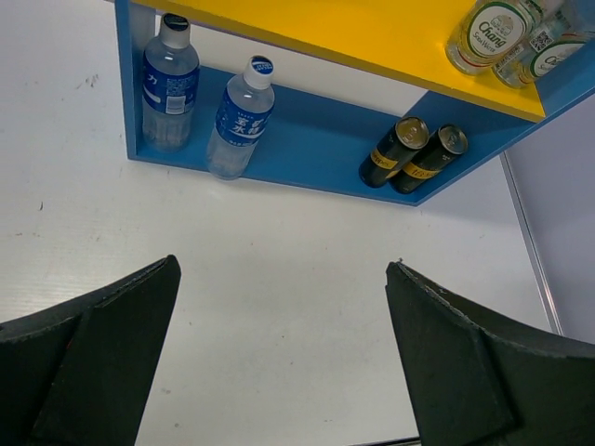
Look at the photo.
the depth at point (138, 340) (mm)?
112 mm
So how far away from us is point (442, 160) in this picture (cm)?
56.6 cm
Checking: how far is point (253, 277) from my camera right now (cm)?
52.9 cm
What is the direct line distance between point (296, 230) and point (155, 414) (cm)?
31.3 cm
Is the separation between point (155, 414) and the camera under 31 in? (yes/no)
yes
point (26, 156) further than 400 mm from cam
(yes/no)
yes
